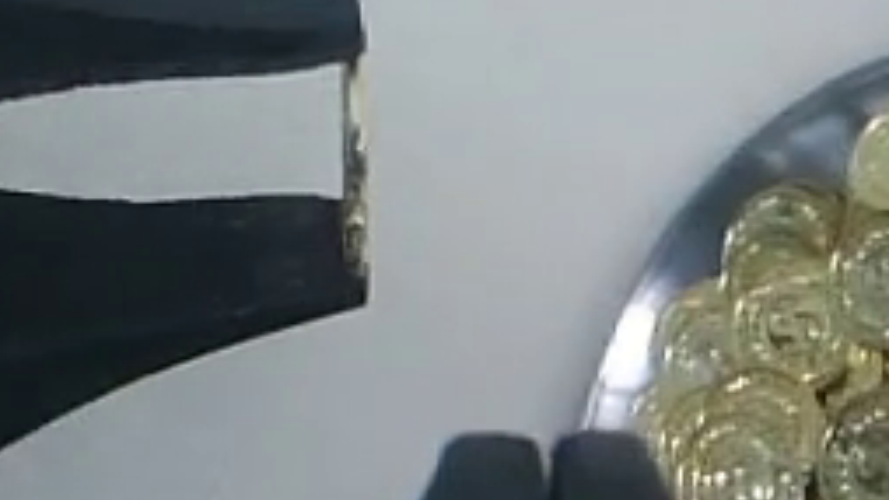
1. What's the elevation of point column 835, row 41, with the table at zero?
0.0 centimetres
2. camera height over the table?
32.1 centimetres
